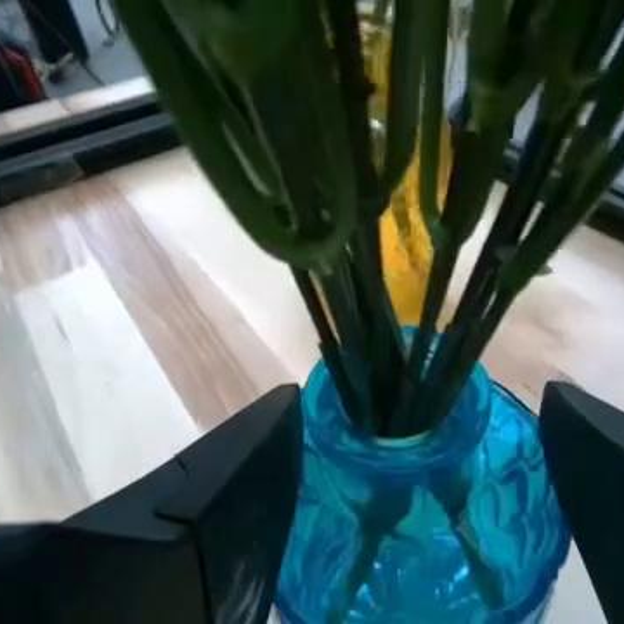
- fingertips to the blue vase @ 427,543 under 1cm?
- No
